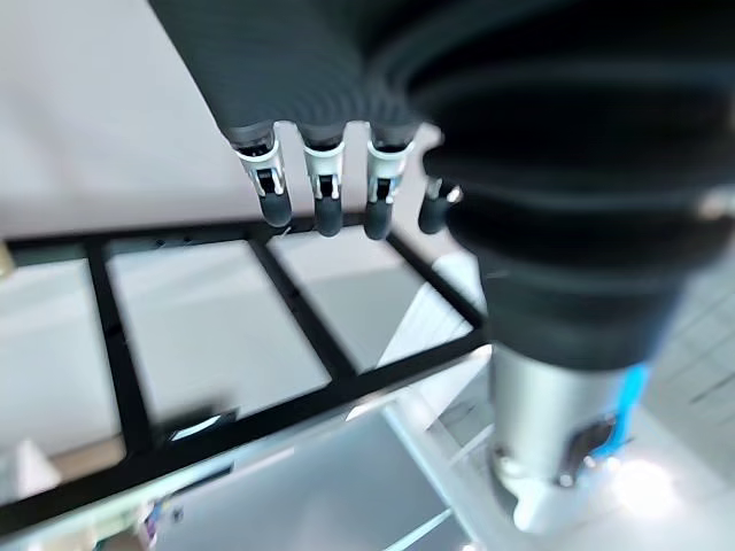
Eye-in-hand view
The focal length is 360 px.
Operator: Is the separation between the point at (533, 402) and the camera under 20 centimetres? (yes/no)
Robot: yes
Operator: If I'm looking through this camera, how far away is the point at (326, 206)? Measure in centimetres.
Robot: Roughly 15.7 centimetres from the viewpoint.
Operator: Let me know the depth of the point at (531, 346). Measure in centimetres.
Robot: It's about 6.9 centimetres away.
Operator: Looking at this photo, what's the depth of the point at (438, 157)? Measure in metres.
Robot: Maybe 0.061 metres.
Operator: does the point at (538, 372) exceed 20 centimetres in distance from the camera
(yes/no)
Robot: no
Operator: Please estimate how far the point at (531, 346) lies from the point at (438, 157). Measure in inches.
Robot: About 1.5 inches apart.
